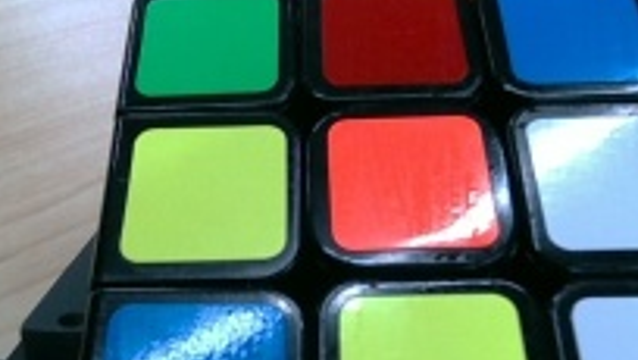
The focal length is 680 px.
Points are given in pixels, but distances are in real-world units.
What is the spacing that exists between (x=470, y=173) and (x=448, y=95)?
0.036ft

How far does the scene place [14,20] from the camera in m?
0.195

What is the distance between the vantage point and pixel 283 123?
7.9 centimetres

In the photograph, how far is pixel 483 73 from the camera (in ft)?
0.270

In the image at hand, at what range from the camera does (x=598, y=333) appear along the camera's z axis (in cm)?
6.4

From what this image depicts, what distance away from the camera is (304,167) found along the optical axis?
7.7 centimetres

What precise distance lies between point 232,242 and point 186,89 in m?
0.022

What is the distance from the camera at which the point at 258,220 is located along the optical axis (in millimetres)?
72

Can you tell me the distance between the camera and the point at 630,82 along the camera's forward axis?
81 millimetres

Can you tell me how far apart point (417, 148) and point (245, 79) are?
22mm

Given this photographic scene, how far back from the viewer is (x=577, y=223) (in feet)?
0.232

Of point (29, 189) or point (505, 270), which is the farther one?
point (29, 189)

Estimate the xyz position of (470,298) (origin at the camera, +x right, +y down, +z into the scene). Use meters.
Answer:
(0.015, 0.012, 0.066)

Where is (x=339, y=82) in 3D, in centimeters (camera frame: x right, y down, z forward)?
(0.2, -1.1, 8.2)

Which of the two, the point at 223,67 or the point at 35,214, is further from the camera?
the point at 35,214

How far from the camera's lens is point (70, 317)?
83 mm

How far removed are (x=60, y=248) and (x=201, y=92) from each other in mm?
80

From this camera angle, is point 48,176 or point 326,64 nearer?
point 326,64

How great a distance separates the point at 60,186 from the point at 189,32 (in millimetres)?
84

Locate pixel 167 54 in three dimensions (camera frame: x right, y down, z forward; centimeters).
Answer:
(-1.9, -1.5, 8.5)

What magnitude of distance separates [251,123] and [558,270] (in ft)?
0.122
